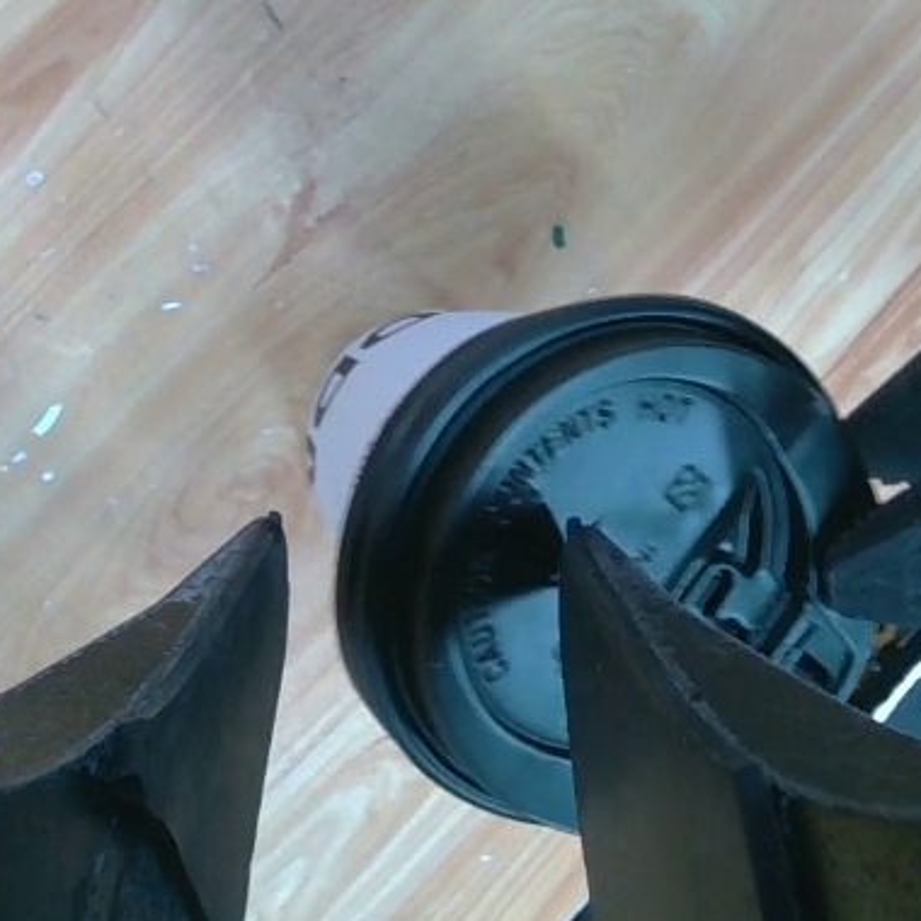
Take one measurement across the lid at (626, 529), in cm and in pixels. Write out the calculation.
Physical size ≈ 8.5 cm
Edge pixels: (352, 670), (839, 420)
Size in pixels = √((839 − 352)² + (670 − 420)²) = 547 px
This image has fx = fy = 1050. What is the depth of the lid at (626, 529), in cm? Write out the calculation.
Depth = focal length × physical size ÷ size in pixels = 1050 × 8.5 ÷ 547 = 16.3 cm
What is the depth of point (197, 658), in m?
0.094
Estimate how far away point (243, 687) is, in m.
0.107
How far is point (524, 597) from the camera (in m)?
0.151
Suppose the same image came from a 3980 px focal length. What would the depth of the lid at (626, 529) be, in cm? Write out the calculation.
Depth = focal length × physical size ÷ size in pixels = 3980 × 8.5 ÷ 547 = 61.8 cm
